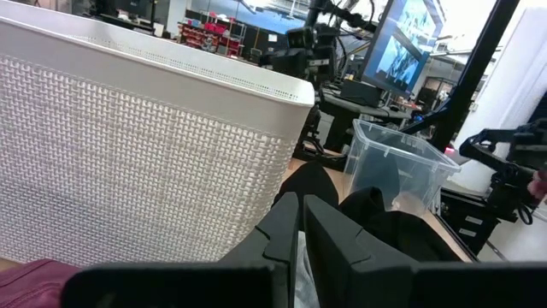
Up-down offset from the TCP line to the black cloth near 397,228, per the wrist camera? Report lengths in mm. Roughly is fine. Just the number. Positive means down. +199
For the next grasp on the black cloth near 397,228, shift left or shift right? right
What is the lateral distance, with direction, from the gripper tips to the maroon cloth near 32,281? Report lengths in mm. Roughly is fine. Just the number. Count left as positive. +205
Tool tip moves 120 mm along its heading. Still short of the black cloth near 397,228 afterwards? Yes
camera to the maroon cloth near 32,281 distance pls
Report lengths in mm. Roughly is fine. Just the number. 220
